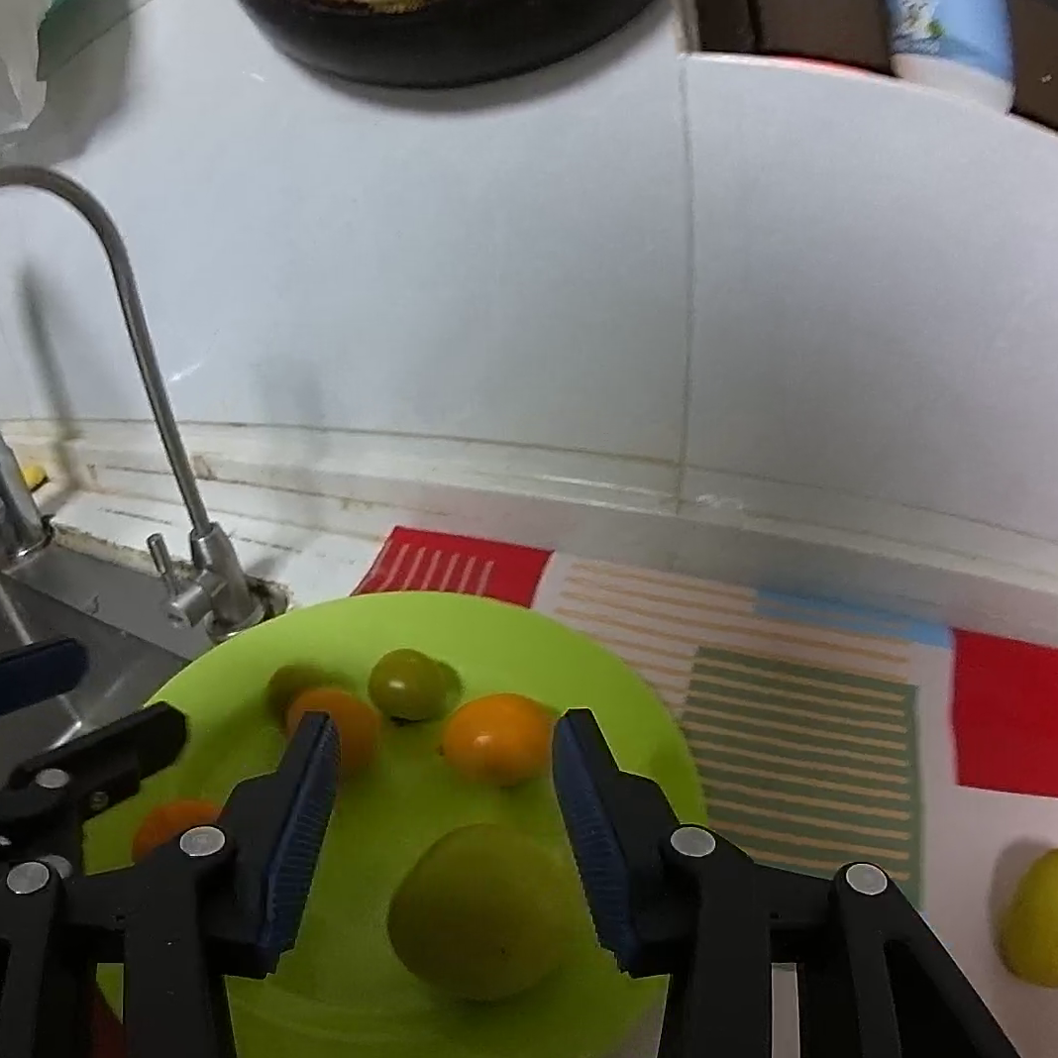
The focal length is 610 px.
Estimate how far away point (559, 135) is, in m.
0.203
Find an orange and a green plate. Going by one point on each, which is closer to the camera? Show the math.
Orange: pixel (499, 735), depth ≈ 19.5 cm
Green plate: pixel (346, 1043), depth ≈ 13.1 cm
Comparison: 13.1 < 19.5
Answer: green plate
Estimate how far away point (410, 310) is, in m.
0.283
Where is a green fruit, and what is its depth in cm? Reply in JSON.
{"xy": [483, 913], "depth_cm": 12.9}
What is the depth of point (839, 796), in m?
0.180
